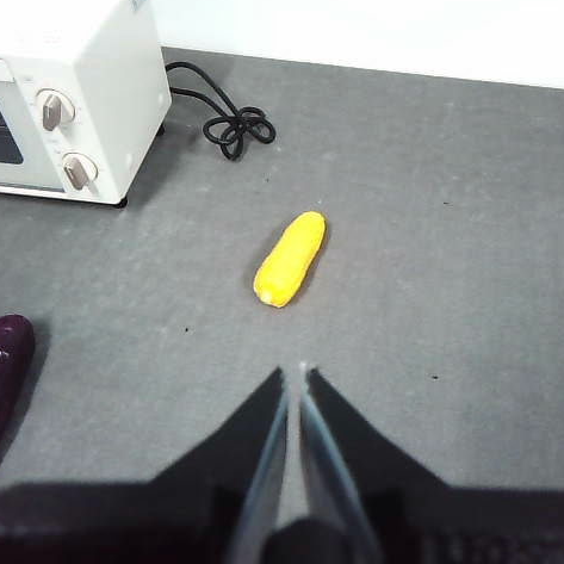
What depth would a depth sensor at the camera report for the eggplant seen at (6, 344)? Answer: 479 mm
How wide do my fingers need to spread to hold the yellow fruit seen at (282, 272)? Answer: 40 mm
How far apart are the yellow fruit seen at (282, 272) and the eggplant seen at (6, 344) in real space, point to point? Answer: 257 mm
